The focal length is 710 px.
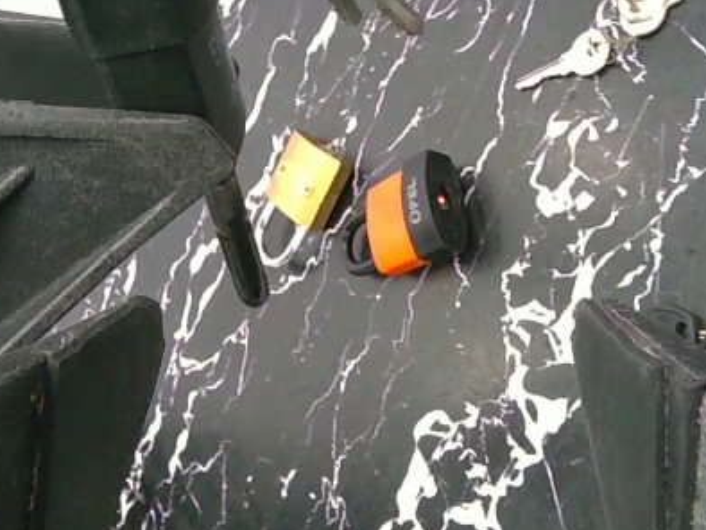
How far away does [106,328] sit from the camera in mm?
123

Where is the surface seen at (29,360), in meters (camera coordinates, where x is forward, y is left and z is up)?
(0.106, 0.047, -0.014)

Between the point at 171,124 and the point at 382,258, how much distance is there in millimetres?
186

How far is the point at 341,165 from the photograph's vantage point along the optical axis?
0.35 m

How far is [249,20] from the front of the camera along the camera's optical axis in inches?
18.10

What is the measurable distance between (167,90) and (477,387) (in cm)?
19.4

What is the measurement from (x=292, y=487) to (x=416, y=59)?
0.22 metres

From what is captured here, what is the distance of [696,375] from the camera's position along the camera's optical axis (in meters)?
0.09

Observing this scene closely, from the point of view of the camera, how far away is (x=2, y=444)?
0.09 meters

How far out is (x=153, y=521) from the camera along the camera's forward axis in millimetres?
442

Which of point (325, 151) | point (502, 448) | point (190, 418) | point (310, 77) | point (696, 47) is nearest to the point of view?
point (696, 47)

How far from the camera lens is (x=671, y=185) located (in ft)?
0.79

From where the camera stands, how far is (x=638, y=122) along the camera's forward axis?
0.825 ft

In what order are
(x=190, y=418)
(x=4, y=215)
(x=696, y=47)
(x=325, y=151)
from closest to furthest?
(x=4, y=215)
(x=696, y=47)
(x=325, y=151)
(x=190, y=418)

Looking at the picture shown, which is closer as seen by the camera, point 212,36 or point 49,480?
point 49,480

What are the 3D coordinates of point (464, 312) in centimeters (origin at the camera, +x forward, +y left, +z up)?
(29.6, -4.7, -2.0)

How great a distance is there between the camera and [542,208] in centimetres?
27.6

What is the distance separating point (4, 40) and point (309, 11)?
0.26m

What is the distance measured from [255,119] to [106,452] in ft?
1.10

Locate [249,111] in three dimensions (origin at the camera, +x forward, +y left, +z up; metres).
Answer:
(0.441, 0.064, 0.096)

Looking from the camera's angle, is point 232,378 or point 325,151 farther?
point 232,378

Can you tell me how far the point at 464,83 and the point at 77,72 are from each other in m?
0.18

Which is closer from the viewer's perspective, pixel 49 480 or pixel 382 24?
pixel 49 480
